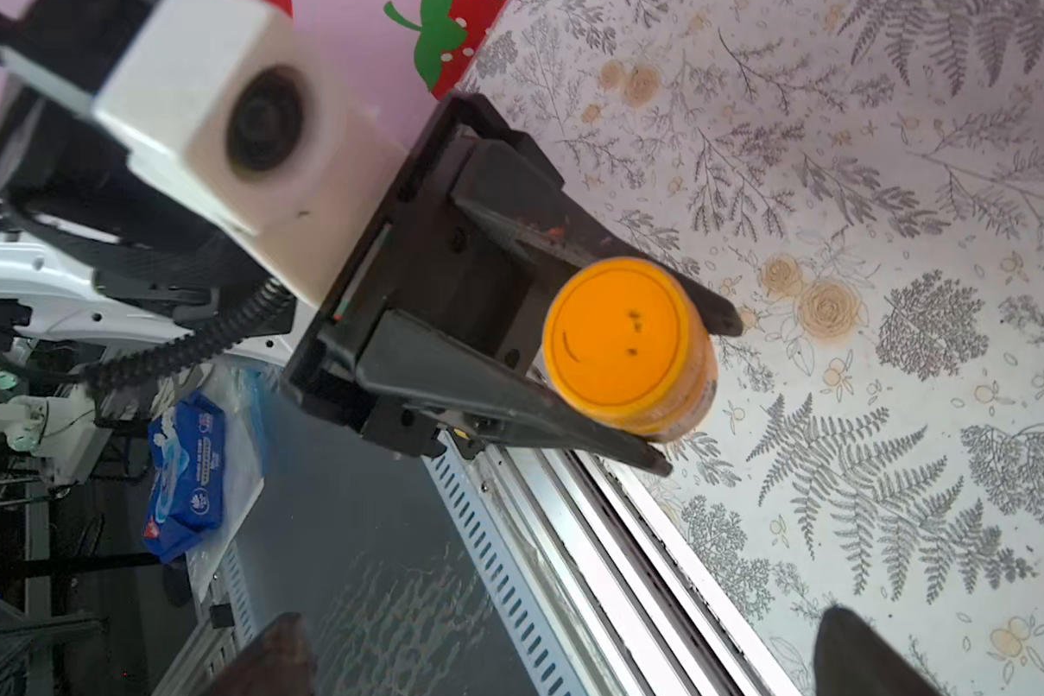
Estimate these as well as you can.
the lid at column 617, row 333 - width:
2.9 cm
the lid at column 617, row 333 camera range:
11.5 cm
